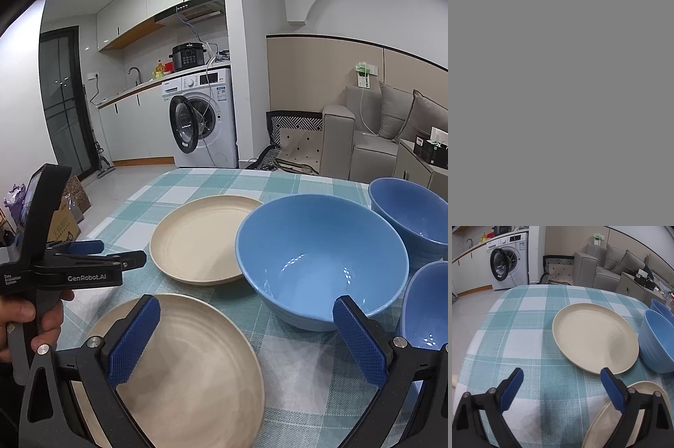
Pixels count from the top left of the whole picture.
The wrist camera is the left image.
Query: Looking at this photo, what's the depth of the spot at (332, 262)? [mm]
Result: It's roughly 233 mm from the lens.
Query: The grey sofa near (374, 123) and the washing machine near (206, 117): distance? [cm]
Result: About 137.4 cm apart.
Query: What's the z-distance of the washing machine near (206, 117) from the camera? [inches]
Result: About 59.5 in.
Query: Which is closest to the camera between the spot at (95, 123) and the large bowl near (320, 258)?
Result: That would be the large bowl near (320, 258).
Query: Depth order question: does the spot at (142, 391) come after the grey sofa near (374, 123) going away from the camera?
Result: no
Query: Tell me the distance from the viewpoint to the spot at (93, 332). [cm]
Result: Estimated at 18.3 cm.
